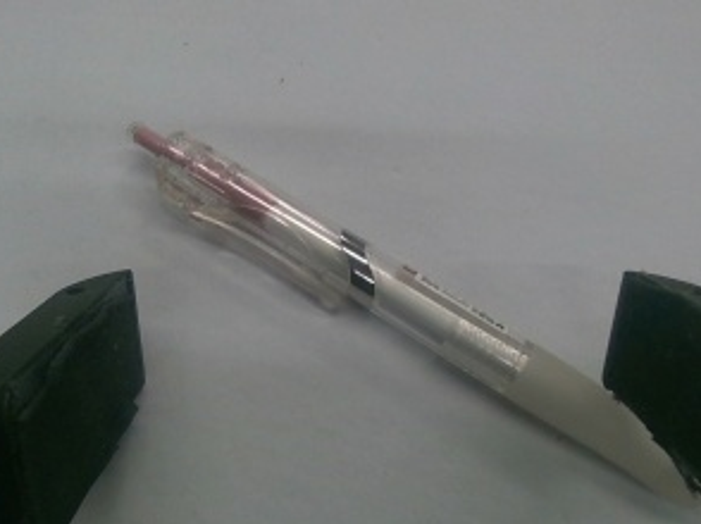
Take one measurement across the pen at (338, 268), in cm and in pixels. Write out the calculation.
Physical size: about 12.5 cm
Edges: (155, 158), (678, 472)
Size in pixels = sqrt((678 - 155)^2 + (472 - 158)^2) = 610 px
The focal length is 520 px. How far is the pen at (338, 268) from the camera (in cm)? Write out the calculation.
Depth = focal length * physical size / size in pixels = 520 * 12.5 / 610 = 10.7 cm
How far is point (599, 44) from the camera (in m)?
0.16
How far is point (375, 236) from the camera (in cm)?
11.9
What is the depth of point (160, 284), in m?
0.11
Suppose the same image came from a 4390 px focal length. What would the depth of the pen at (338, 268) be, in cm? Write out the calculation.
Depth = focal length * physical size / size in pixels = 4390 * 12.5 / 610 = 90.0 cm
